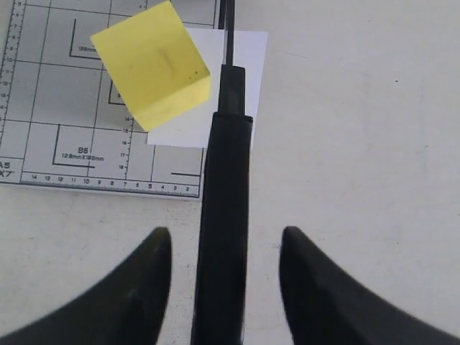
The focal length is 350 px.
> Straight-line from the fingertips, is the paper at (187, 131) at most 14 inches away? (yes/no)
yes
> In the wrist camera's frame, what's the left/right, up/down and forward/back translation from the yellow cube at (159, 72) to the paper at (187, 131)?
0.5 inches to the right, 1.4 inches down, 2.2 inches forward
